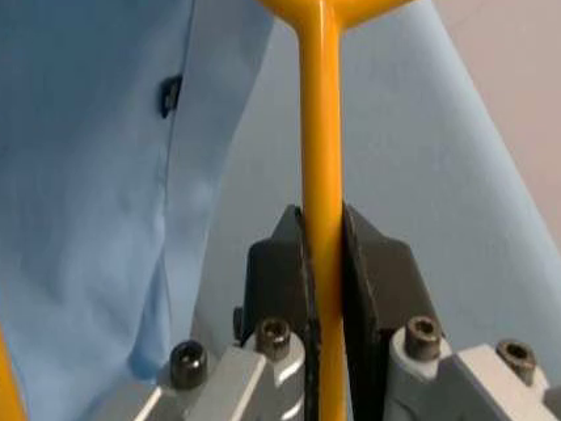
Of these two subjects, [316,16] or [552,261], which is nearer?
[316,16]

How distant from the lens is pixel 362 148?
0.464m

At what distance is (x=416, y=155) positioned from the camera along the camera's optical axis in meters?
0.443

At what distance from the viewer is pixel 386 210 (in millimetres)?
451

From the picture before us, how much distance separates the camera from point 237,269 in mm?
505

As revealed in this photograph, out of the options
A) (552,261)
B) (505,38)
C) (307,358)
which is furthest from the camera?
(505,38)

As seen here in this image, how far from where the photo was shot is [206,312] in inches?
20.47

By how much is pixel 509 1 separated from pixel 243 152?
1.244ft

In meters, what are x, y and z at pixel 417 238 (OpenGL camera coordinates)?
(0.141, -0.022, -0.437)

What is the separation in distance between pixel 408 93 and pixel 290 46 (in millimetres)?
142

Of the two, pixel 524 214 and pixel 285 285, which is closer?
pixel 285 285

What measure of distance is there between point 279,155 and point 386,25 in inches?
6.14

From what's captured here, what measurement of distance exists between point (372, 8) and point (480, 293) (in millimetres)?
346

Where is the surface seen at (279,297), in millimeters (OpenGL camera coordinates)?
(0, -15, -100)

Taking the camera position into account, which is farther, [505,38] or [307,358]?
[505,38]

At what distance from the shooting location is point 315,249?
0.409 ft

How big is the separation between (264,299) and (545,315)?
0.395m

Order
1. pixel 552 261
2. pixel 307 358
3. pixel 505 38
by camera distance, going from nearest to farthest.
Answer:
pixel 307 358
pixel 552 261
pixel 505 38

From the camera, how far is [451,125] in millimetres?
436

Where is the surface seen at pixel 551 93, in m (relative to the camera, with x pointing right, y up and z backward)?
(0.342, 0.110, -0.539)

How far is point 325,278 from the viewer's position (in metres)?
0.124

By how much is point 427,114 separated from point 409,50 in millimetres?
56

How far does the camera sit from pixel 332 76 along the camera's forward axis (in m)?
0.126
